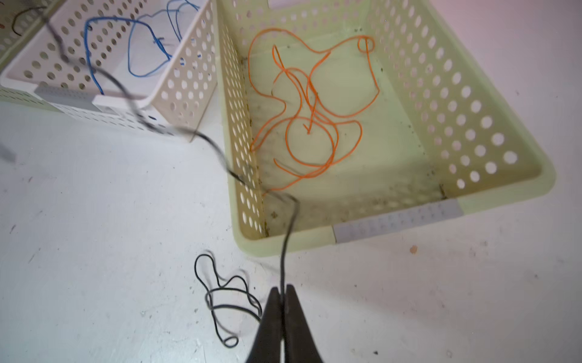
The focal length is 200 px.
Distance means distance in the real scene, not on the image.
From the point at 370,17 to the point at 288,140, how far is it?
20.5cm

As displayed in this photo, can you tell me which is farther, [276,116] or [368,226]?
[276,116]

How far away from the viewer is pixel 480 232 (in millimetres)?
193

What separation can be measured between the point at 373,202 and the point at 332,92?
145mm

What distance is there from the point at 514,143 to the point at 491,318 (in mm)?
137

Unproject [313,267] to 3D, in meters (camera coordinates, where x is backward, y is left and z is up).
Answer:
(-0.200, -0.033, -0.081)

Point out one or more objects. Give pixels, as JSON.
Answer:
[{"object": "dark cable", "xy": [285, 251]}]

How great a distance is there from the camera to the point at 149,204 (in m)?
0.246

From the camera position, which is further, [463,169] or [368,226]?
[463,169]

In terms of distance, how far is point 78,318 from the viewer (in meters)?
0.210

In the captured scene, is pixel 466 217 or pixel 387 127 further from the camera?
pixel 387 127

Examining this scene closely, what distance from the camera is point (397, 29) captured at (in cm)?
23.4

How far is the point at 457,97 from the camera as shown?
0.175 metres

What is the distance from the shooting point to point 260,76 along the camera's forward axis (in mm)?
293

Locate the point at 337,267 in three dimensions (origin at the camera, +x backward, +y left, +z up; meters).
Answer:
(-0.197, -0.056, -0.079)

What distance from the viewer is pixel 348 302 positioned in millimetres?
186

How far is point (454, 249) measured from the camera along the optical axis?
0.626 feet

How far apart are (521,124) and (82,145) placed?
47.2 cm
